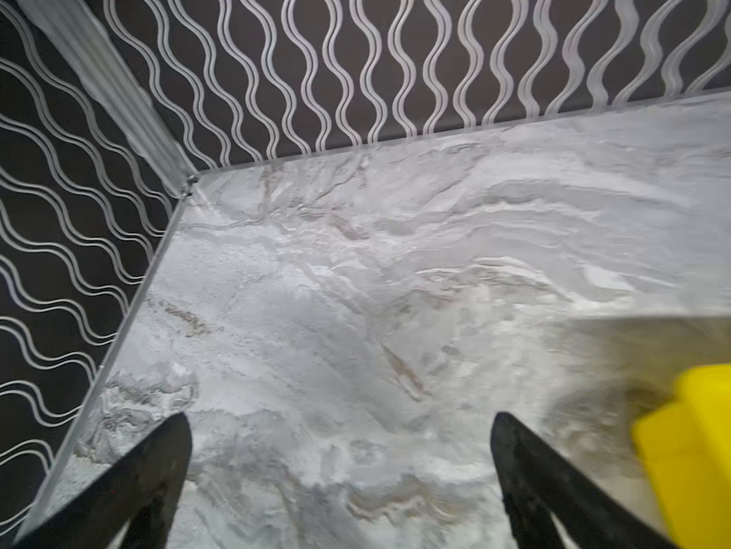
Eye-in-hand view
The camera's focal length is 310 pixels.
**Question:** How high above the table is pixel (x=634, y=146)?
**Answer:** 0 mm

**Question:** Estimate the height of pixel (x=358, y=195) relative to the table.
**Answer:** 0 mm

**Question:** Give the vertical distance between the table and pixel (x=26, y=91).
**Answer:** 171 mm

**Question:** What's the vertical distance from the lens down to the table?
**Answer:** 255 mm

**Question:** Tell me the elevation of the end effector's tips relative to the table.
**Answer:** 152 mm

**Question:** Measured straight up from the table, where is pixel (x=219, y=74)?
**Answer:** 107 mm

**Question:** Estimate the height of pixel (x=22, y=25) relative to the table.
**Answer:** 212 mm

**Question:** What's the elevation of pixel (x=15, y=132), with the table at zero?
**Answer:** 153 mm

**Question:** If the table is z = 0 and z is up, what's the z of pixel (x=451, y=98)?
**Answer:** 26 mm

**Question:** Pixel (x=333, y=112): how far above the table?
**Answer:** 34 mm

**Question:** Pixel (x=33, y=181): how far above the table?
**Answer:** 117 mm

